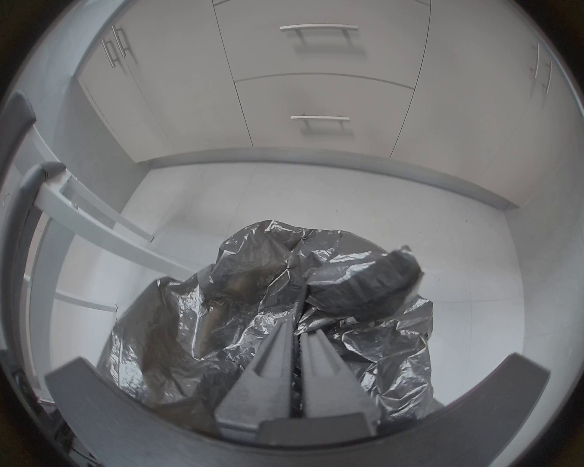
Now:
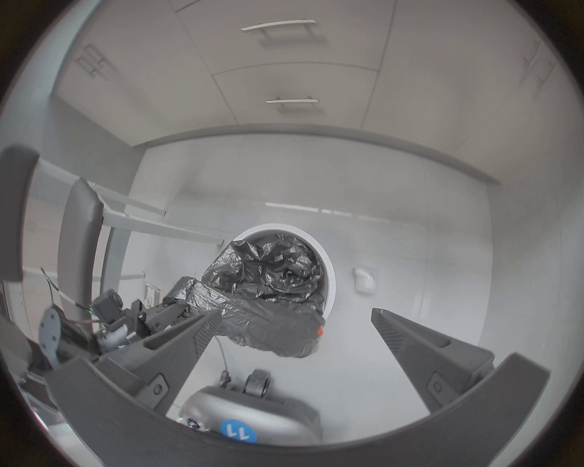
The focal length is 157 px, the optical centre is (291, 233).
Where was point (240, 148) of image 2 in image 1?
[251, 176]
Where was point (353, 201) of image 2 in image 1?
[387, 238]
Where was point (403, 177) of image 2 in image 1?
[432, 211]
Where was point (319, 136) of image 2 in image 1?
[340, 169]
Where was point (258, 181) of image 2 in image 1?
[270, 213]
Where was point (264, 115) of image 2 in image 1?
[284, 137]
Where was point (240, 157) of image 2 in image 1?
[249, 185]
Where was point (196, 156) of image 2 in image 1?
[200, 181]
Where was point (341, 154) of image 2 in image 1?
[365, 187]
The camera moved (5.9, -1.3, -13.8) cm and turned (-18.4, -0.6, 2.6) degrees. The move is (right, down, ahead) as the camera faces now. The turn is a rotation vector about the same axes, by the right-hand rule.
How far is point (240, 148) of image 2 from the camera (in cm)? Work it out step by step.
Same point in image 1: (251, 176)
Lens distortion: too large to triangulate
Depth ≈ 63.0 cm
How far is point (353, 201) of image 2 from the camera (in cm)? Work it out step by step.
Same point in image 1: (387, 238)
Lens distortion: too large to triangulate
Depth ≈ 53.9 cm
